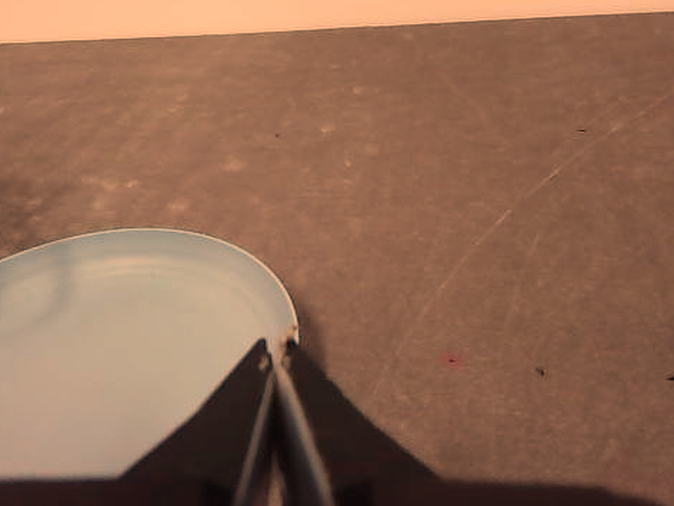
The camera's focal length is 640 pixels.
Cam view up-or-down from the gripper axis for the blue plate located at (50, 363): down
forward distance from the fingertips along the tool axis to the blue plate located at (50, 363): 15.4 cm
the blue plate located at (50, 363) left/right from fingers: left: 10.9 cm
